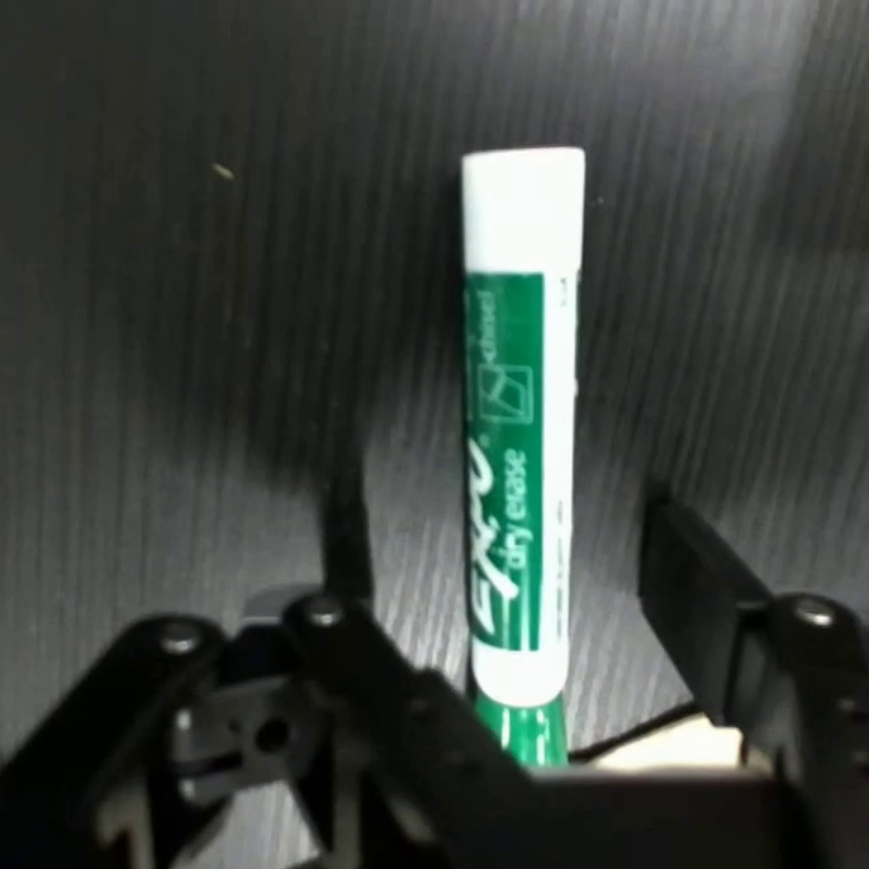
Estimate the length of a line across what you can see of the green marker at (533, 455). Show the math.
Real size ≈ 1.7 cm
Edges: (465, 454), (571, 457)
Size in pixels = √((571 − 465)² + (457 − 454)²) = 106 px
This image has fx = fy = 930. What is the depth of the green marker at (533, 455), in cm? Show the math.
Depth = focal length × real size / size in pixels = 930 × 1.7 / 106 = 14.9 cm
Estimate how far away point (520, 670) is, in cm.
16.3
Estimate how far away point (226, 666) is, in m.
0.118
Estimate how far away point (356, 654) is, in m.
0.113
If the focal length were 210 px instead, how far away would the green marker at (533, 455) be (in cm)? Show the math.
Depth = focal length × real size / size in pixels = 210 × 1.7 / 106 = 3.4 cm
